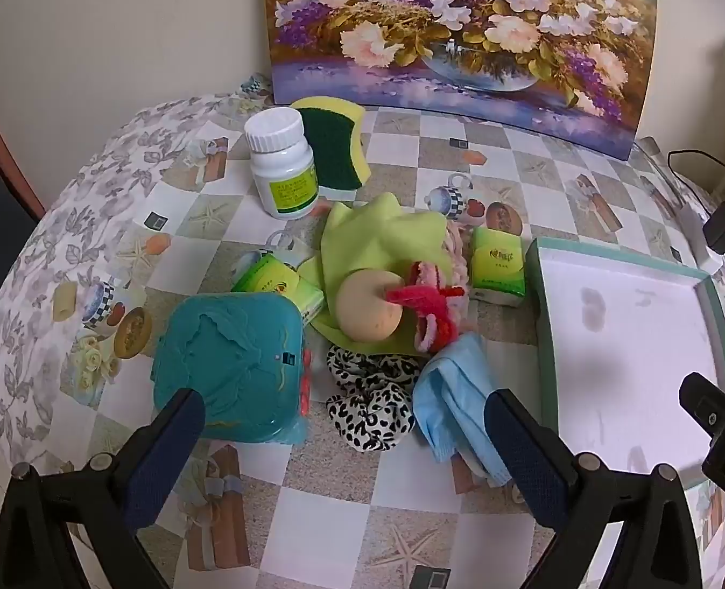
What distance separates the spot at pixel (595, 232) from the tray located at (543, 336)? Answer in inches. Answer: They're about 7.0 in apart.
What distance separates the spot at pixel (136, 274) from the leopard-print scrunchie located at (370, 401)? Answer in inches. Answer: They're about 10.5 in apart.
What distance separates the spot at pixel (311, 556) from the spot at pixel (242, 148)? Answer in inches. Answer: They're about 17.8 in apart.
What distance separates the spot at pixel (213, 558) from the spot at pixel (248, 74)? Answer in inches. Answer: They're about 26.9 in apart.
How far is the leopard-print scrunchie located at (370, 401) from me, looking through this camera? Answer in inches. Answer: Looks like 7.3 in.
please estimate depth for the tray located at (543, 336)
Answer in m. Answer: The camera is 0.228 m from the tray located at (543, 336).
